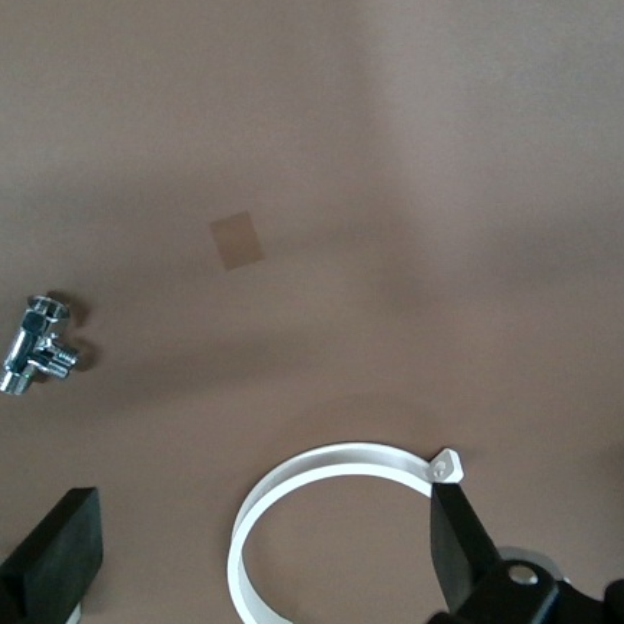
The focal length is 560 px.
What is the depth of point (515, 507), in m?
0.373
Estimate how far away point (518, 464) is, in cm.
36.5
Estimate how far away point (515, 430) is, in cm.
35.8
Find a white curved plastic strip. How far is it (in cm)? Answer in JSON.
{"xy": [314, 473], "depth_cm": 34.0}
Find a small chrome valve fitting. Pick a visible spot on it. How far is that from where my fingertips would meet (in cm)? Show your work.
Where the fingertips would meet: pixel (269, 495), depth ~ 16.4 cm
Small chrome valve fitting: pixel (39, 343), depth ~ 31.8 cm
Forward = object depth - fingertip depth = 31.8 - 16.4 = 15.4 cm
Right of the fingertips ~ -14.1 cm
Down from the fingertips ~ -2.8 cm
Distance = sqrt(forward**2 + right**2 + down**2) = sqrt(15.4**2 + (-14.1)**2 + (-2.8)**2) = 21.1 cm
